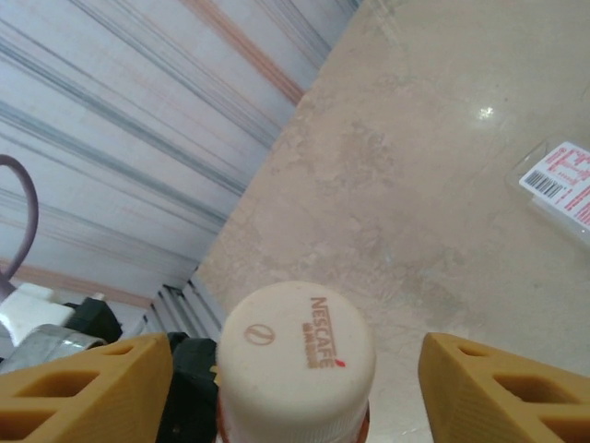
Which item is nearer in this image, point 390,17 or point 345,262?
point 345,262

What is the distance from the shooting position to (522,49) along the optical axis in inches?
16.75

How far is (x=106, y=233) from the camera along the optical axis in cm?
64.4

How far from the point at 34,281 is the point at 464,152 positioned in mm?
690

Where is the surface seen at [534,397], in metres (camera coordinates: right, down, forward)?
(0.047, 0.035, 0.070)

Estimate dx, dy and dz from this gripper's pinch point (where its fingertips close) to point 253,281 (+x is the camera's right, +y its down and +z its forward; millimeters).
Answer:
(-64, 65, 482)

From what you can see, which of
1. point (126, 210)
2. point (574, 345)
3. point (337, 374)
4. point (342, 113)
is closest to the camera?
point (337, 374)

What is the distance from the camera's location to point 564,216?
33.5 centimetres

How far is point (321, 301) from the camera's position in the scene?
0.090 meters

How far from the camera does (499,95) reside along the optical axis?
0.422 meters

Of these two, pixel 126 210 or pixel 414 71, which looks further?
pixel 126 210

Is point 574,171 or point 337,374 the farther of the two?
point 574,171

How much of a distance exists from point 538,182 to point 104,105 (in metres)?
0.586

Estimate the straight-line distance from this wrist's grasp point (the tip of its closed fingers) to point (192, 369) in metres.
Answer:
0.103

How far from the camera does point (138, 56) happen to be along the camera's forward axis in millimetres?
563

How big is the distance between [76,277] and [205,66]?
1.431 ft

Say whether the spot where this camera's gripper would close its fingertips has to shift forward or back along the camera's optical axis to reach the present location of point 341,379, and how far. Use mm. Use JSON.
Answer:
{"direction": "back", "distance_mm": 21}

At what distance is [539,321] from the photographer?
0.317m

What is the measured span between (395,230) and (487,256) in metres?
0.108

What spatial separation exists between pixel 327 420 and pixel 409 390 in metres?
0.343

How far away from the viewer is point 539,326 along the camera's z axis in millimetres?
316

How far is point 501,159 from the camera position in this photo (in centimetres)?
39.3

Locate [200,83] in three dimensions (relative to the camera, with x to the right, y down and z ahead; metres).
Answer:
(-0.161, -0.237, 0.631)

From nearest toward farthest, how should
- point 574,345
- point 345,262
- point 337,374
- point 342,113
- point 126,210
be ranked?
point 337,374 → point 574,345 → point 345,262 → point 342,113 → point 126,210

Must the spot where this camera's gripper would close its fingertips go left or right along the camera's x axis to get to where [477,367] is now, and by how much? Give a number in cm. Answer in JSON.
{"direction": "right", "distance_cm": 3.6}

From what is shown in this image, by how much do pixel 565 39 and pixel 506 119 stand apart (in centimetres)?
10.5

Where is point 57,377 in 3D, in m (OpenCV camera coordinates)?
(-0.047, 0.032, 0.072)
